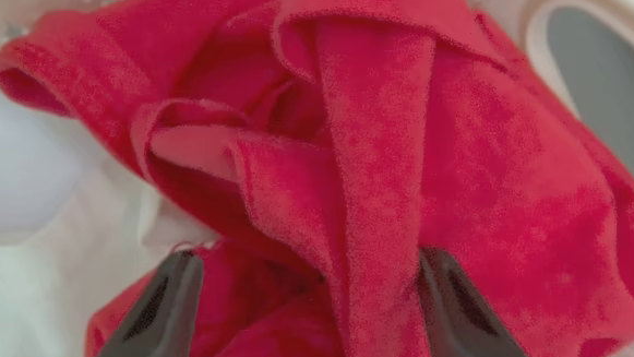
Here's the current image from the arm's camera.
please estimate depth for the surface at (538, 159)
10.9 centimeters.
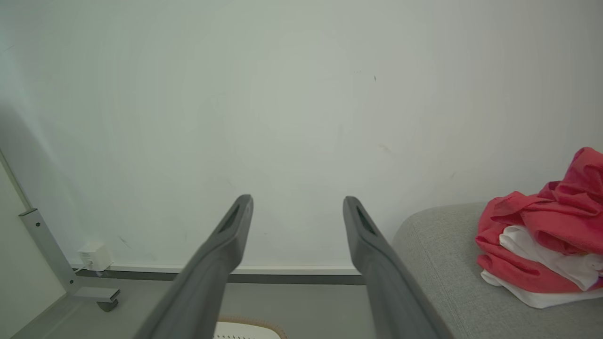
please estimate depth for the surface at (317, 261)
72.3 centimeters.
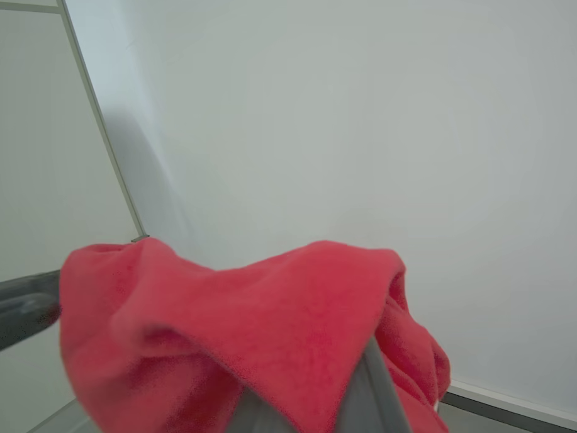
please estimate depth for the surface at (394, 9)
43.2 centimeters.
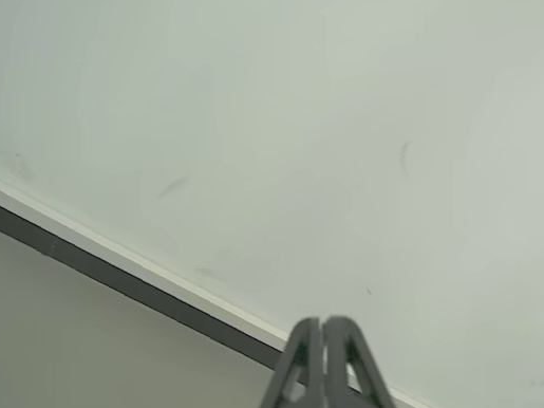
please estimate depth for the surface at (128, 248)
69.2 centimeters.
